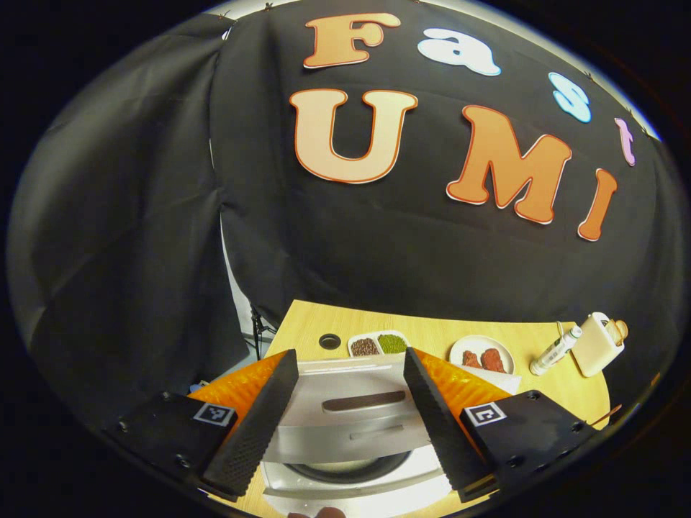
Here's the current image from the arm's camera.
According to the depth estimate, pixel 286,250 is 85.1 centimeters from the camera.
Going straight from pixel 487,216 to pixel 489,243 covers 9.5 centimeters.
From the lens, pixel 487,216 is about 52.9 centimeters away.
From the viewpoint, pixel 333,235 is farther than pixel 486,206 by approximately 18.2 centimeters.
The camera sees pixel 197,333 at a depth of 68.4 centimeters.
